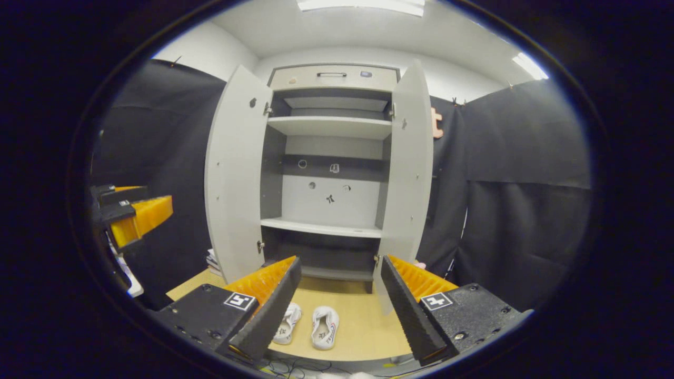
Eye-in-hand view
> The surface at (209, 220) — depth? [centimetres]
32.2 cm.
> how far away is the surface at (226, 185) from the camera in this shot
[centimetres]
38.5 cm.
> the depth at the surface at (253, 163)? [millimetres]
518 mm.
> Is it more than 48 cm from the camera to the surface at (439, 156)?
Yes.
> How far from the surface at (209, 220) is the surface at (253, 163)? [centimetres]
27.4 cm.
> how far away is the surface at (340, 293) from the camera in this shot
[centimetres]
60.2 cm.
